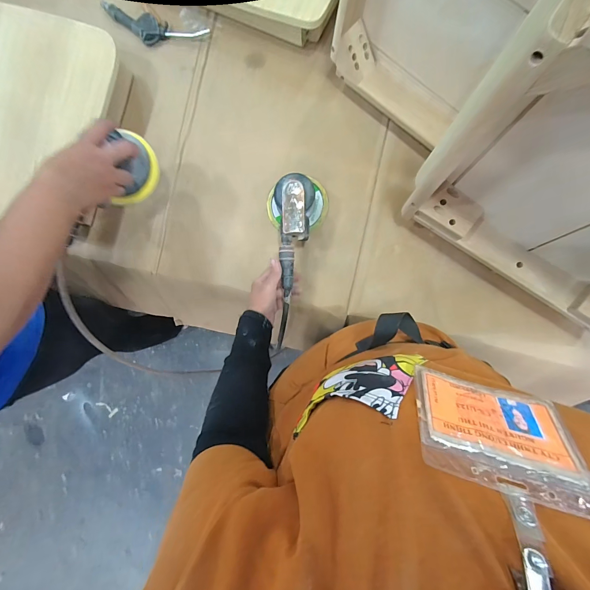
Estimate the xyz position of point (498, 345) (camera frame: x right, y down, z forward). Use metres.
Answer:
(0.365, 0.091, 0.568)

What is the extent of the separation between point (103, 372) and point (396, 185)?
140.7 cm

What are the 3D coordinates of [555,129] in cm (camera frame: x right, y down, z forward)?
(27.9, -17.8, 34.6)

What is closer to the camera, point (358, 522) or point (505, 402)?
point (358, 522)

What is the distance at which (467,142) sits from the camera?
366mm

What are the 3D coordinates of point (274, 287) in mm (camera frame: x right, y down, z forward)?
(-35, -12, 509)

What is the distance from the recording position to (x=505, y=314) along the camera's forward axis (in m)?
0.56

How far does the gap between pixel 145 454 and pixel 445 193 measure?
1.52 metres

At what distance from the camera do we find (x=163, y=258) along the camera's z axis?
615mm

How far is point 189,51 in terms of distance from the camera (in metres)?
0.63

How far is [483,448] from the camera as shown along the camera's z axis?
0.19 metres

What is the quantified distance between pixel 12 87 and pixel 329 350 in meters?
0.76

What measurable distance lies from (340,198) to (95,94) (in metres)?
0.49

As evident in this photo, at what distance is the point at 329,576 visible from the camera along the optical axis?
14.5 centimetres

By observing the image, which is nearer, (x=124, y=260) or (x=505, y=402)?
(x=505, y=402)

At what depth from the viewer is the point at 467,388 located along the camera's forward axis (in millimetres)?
237

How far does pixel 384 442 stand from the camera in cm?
19.3

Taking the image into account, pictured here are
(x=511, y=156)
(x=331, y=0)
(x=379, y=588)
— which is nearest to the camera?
(x=379, y=588)

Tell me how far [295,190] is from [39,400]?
5.348 feet

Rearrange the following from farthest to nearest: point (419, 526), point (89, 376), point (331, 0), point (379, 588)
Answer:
point (89, 376)
point (331, 0)
point (419, 526)
point (379, 588)

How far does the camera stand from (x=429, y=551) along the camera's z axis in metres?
0.15

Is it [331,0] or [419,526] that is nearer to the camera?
[419,526]

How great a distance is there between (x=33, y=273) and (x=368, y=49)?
62.3cm
